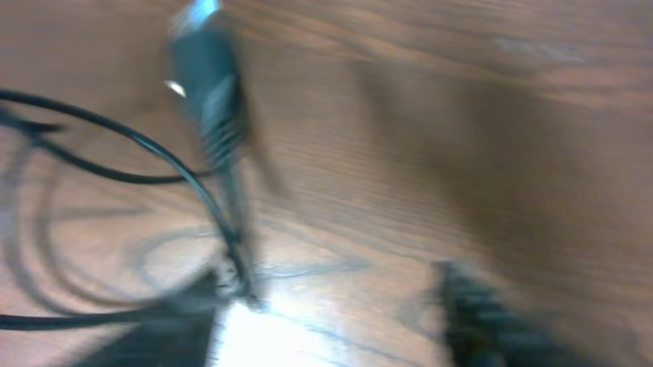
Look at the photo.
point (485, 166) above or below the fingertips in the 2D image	above
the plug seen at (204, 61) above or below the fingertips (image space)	above
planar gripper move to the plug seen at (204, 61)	left: 11.4 centimeters; up: 4.5 centimeters
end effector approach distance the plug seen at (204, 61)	25.7 centimeters
